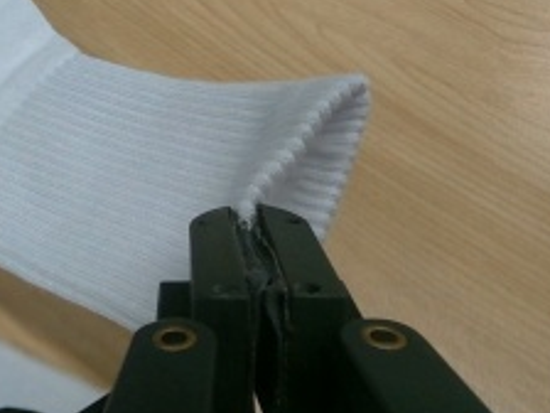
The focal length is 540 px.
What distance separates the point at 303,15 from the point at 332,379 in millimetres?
180

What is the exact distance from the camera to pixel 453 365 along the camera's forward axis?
0.520 feet

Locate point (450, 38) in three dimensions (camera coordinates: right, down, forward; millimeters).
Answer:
(68, -66, 224)

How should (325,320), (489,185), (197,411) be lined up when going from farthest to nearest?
(489,185), (325,320), (197,411)

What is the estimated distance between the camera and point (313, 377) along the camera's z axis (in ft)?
0.257

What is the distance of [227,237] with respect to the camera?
96 mm

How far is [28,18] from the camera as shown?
0.194 m

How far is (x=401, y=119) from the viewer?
202mm

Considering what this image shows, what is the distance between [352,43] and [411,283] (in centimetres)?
10.2

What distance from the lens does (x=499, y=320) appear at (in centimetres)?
16.6

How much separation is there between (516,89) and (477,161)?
0.124 feet

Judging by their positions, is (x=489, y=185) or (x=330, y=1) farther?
(x=330, y=1)

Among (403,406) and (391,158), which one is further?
(391,158)

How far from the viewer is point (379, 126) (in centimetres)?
19.9

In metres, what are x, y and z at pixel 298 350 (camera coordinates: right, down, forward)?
(0.003, 0.021, 0.078)

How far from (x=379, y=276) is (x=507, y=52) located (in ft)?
0.363

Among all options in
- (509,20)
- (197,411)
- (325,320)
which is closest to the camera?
(197,411)

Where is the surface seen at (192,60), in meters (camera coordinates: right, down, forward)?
(-0.033, -0.058, 0.210)

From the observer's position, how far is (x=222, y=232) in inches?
3.85

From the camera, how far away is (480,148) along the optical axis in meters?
0.197

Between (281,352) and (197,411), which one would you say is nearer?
(197,411)
